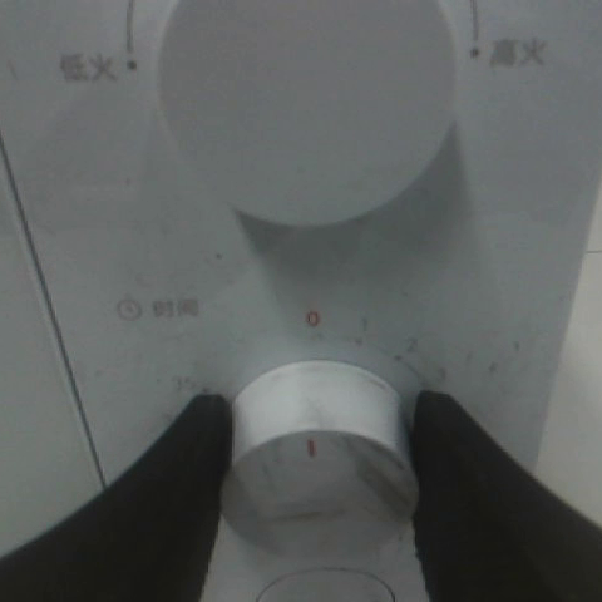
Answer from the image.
Figure out the distance from the fingertips to the knob at pixel 307,107.
Answer: About 2.7 inches.
